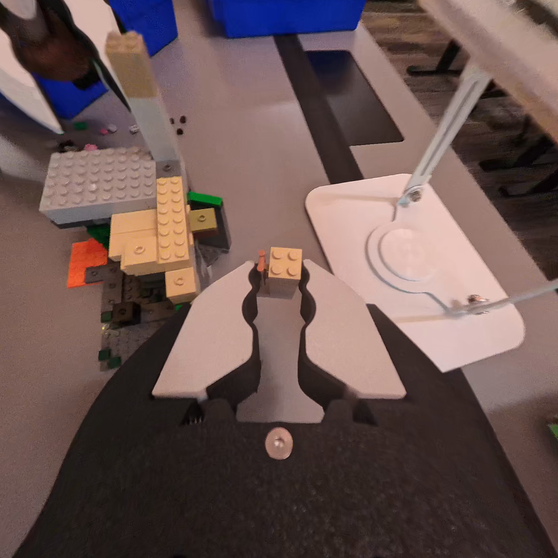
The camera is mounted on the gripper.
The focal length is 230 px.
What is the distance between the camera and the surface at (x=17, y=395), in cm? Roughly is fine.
approximately 18 cm
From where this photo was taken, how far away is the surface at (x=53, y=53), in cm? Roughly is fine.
approximately 19 cm
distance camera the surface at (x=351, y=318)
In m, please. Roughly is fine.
approximately 0.09 m
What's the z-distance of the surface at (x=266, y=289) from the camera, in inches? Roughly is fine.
approximately 5 in
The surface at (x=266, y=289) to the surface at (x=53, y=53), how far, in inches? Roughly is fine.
approximately 10 in
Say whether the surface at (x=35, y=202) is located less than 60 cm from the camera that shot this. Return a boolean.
true
